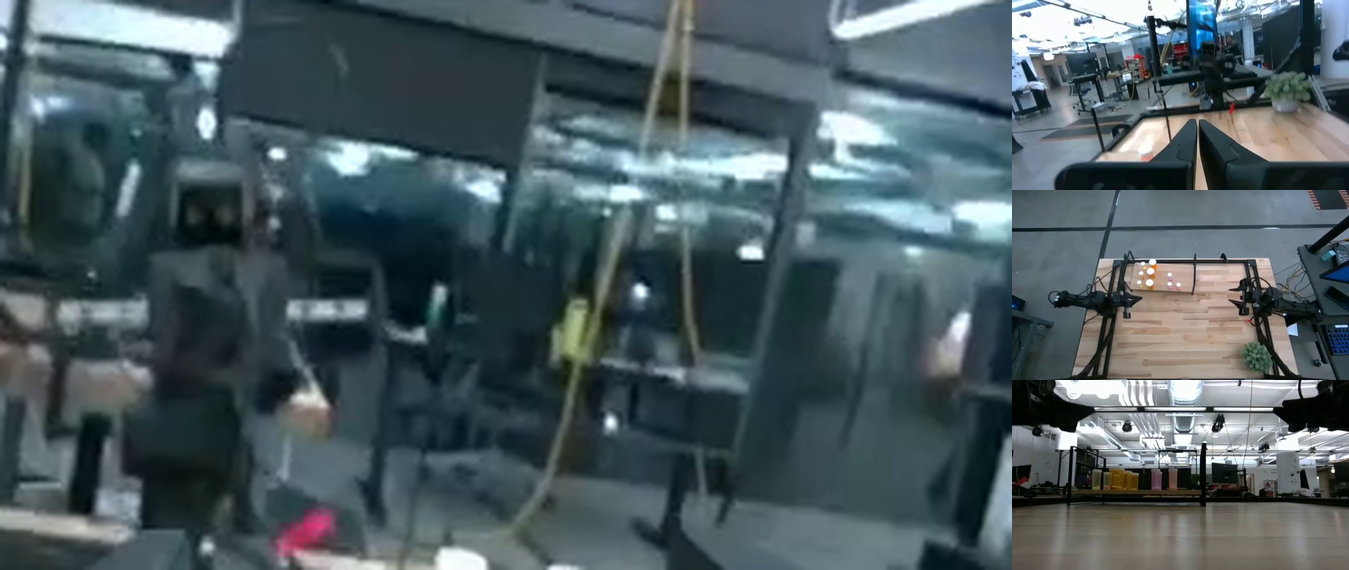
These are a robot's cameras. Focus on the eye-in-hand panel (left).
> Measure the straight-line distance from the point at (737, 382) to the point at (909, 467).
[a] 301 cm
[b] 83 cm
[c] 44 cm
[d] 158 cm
b
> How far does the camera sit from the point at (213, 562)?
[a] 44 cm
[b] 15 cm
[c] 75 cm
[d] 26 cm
c
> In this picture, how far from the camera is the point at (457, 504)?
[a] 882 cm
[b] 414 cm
b
